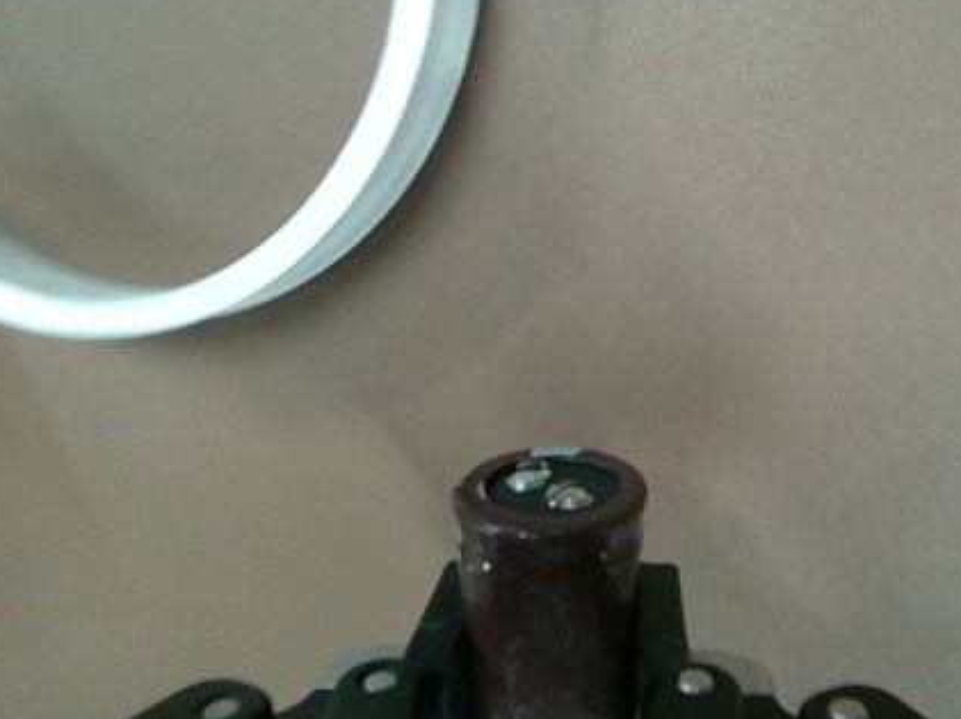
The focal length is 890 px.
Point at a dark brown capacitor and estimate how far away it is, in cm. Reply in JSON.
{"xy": [548, 516], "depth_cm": 12.7}
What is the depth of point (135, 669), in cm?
22.2
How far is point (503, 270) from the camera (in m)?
0.189
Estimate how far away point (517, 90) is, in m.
0.183
